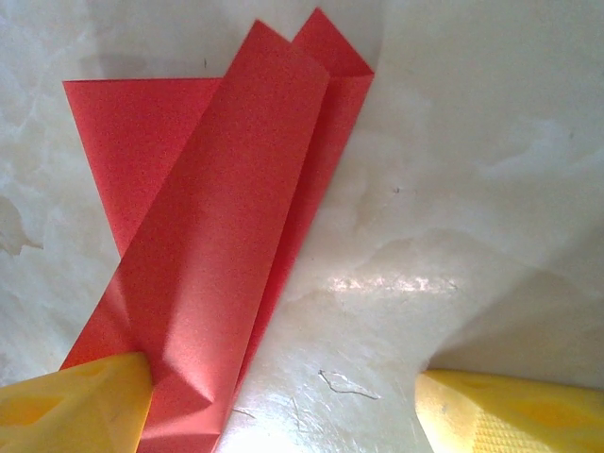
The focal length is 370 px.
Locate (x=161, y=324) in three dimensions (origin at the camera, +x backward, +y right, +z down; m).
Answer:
(-0.094, -0.036, 0.024)

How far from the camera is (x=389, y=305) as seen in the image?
83 mm

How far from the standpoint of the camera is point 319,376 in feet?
0.346

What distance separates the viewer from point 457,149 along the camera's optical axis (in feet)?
0.207

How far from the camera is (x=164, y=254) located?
8.6cm

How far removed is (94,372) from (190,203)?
0.137ft

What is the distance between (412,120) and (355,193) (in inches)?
0.72

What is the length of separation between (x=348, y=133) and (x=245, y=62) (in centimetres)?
2.3

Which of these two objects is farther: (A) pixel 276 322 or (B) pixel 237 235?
(A) pixel 276 322

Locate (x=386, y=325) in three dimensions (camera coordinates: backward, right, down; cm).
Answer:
(-8.6, 2.0, 2.2)

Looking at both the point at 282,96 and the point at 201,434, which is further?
the point at 201,434

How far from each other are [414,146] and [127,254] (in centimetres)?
7.0

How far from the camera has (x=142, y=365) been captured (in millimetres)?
90

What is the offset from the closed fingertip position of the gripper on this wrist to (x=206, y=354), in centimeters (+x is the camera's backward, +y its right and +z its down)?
(-0.6, -2.6, -0.2)

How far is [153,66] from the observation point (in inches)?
3.41

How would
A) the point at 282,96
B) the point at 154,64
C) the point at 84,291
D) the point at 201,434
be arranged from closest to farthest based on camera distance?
the point at 282,96
the point at 154,64
the point at 201,434
the point at 84,291

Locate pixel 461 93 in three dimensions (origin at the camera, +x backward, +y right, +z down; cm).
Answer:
(-5.9, 2.6, -2.2)

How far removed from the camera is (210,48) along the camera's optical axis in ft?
0.254

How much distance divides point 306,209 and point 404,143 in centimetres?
2.5

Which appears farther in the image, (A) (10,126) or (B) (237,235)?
(A) (10,126)

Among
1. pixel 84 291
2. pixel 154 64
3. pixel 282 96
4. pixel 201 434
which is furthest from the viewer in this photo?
pixel 84 291

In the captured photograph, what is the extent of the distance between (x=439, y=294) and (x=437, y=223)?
0.053 ft

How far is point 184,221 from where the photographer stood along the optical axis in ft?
0.265

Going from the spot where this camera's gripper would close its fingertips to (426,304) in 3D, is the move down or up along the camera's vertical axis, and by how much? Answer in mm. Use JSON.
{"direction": "up", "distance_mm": 20}

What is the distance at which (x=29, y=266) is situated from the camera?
0.171m

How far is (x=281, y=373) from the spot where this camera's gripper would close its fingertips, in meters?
0.023

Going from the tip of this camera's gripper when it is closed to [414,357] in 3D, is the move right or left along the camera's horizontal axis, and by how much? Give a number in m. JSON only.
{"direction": "right", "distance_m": 0.026}
